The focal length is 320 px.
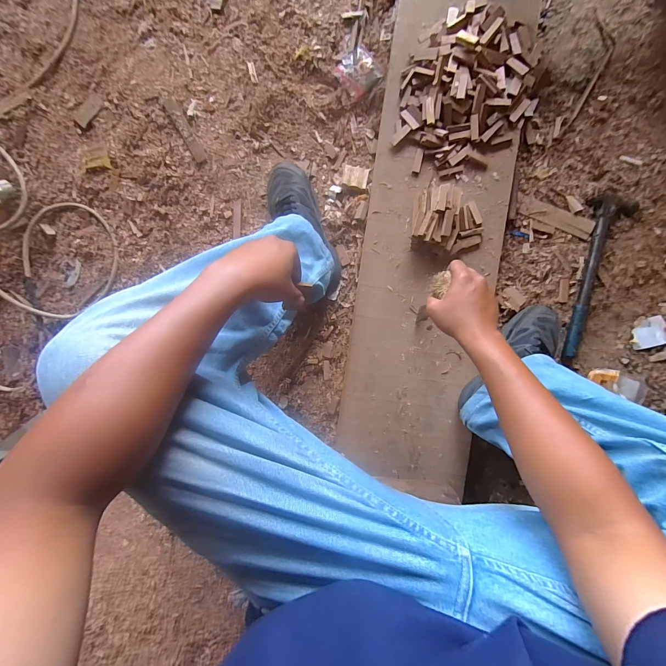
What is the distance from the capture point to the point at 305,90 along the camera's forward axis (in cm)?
75.8

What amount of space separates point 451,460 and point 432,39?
2.867 ft

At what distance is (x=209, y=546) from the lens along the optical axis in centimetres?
32.9

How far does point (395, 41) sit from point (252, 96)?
1.128 ft

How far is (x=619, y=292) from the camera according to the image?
0.665 m

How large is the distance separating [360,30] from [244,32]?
0.284 m

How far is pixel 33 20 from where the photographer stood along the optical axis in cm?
80.1

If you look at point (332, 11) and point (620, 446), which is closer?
point (620, 446)

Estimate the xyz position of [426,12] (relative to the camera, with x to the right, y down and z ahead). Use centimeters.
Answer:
(20.1, -68.9, 68.6)

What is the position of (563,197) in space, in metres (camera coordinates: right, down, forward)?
(0.493, -0.290, 0.682)

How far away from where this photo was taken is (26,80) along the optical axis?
793 millimetres

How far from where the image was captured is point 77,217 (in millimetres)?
807

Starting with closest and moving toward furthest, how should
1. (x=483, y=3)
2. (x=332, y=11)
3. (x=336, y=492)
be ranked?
(x=336, y=492)
(x=483, y=3)
(x=332, y=11)

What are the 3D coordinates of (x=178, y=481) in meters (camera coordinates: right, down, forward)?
(-0.144, 0.138, 0.297)

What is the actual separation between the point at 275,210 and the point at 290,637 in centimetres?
67.4

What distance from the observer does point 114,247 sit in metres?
0.788

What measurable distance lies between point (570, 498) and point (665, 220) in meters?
0.717

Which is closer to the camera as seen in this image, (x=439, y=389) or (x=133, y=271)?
(x=439, y=389)

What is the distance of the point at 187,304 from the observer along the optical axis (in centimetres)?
28.6

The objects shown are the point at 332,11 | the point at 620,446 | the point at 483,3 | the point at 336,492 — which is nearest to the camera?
the point at 336,492

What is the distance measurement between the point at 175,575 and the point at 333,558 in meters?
0.683

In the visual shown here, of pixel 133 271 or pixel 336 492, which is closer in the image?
pixel 336 492

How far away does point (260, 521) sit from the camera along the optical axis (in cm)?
30.1
